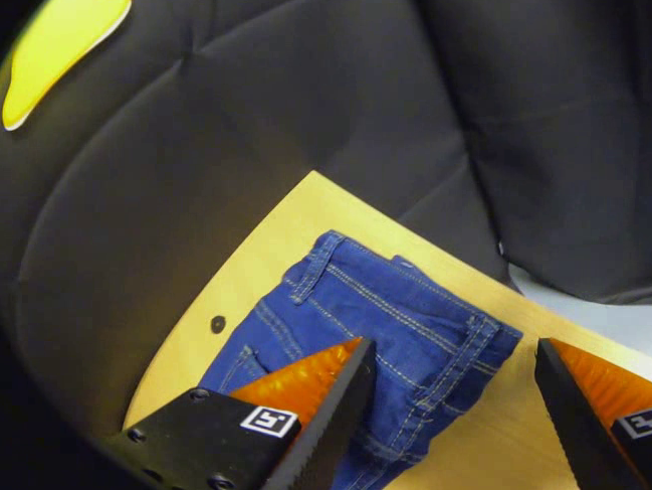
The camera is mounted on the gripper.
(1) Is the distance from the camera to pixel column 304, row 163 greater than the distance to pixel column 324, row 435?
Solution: Yes.
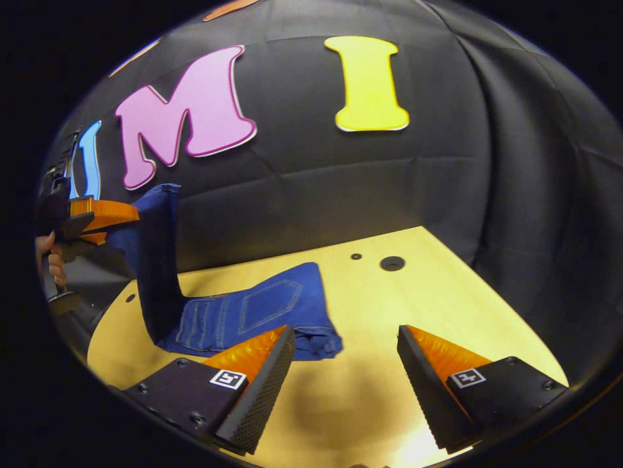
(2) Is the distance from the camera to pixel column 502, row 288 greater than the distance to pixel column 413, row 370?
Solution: Yes.
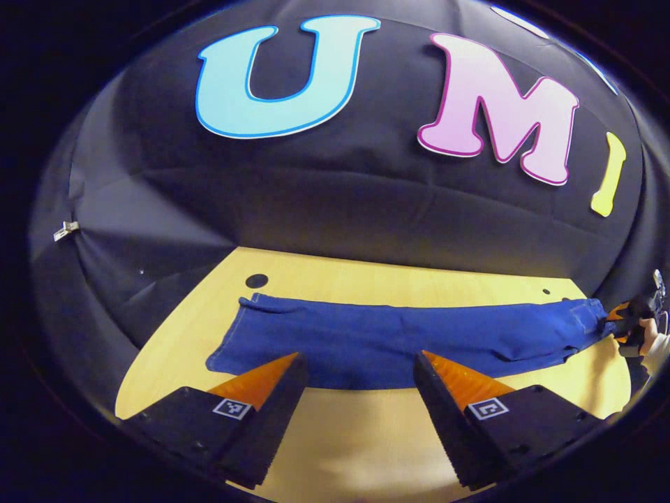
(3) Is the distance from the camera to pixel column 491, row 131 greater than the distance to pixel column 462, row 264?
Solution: No.
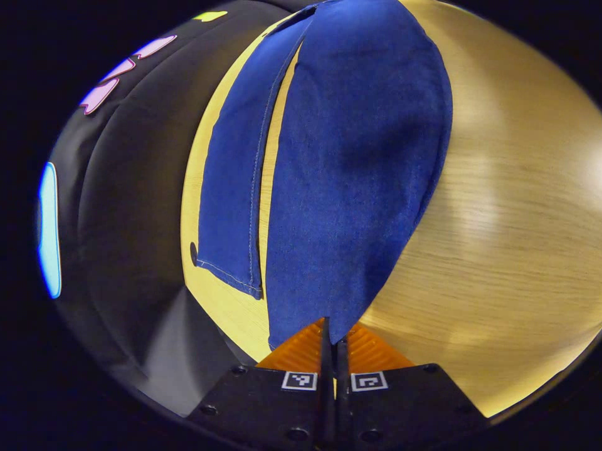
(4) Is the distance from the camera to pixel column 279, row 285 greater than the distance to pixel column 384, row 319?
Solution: Yes.
